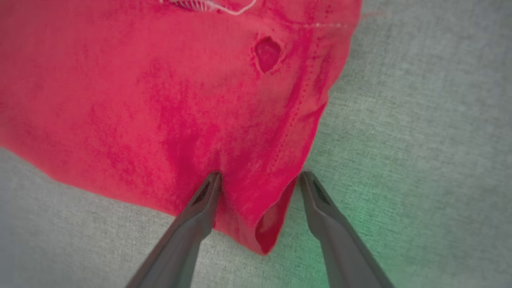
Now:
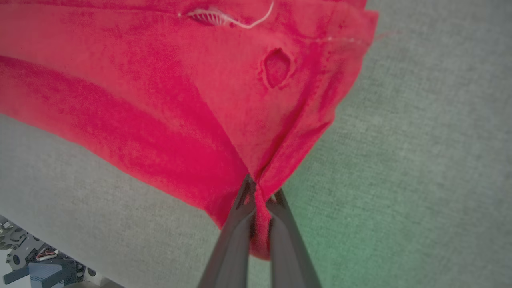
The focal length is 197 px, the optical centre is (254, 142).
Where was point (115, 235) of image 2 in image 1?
out of view
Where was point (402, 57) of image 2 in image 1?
[375, 183]
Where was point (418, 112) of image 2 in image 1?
[390, 236]
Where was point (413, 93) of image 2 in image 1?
[386, 218]
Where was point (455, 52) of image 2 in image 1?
[431, 177]
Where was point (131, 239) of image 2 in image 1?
out of view
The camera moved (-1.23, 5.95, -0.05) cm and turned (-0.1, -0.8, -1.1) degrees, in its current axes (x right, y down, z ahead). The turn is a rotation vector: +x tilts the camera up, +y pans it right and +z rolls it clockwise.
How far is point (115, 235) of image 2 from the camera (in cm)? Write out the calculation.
In image 1: out of view, so can't triangulate
Depth by eye ≈ 12.4 cm
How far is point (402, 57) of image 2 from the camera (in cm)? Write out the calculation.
In image 1: (375, 183)
Lens distortion: small
Without the rotation = (375, 183) rotated by (0.1, 0.8, 1.1) degrees = (378, 185)
Parallax in y = 185 - 57 = 128 px
Pixels from centre = 185 - 142 = 43 px
Depth = (focal length * move down - pixels from centre * move ahead) / parallax = (197 * 5.95 - 43 * (-0.05)) / 128 = (1172.15 - (-2.15)) / 128 = 1174.3 / 128 = 9.2 cm
